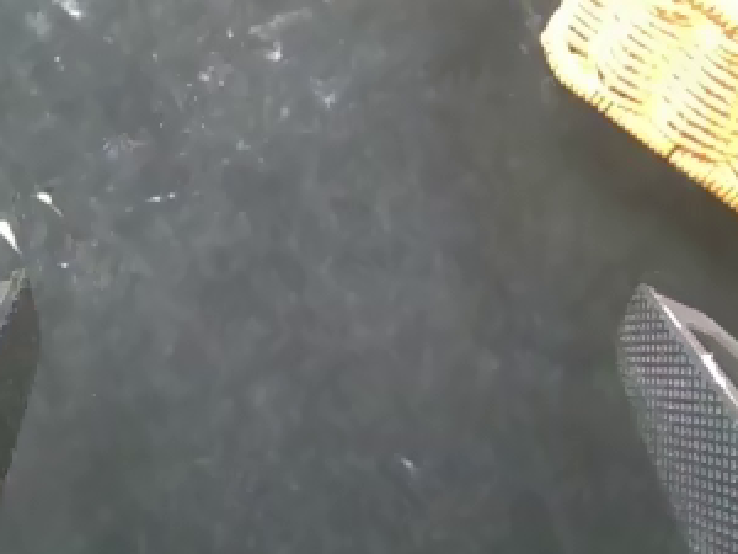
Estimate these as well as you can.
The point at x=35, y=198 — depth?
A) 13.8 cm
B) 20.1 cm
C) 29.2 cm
C)
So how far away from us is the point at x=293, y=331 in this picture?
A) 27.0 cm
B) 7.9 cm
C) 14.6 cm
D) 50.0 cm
A)
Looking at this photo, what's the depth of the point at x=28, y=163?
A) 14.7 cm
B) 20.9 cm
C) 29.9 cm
C)
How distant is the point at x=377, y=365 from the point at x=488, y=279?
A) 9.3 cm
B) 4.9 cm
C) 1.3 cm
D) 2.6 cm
B)
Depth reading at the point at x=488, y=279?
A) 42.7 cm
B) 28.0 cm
B)
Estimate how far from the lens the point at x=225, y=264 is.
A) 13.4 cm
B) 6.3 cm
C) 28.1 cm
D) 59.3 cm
C)
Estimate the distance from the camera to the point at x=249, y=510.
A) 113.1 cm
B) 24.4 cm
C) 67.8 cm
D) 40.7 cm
B)
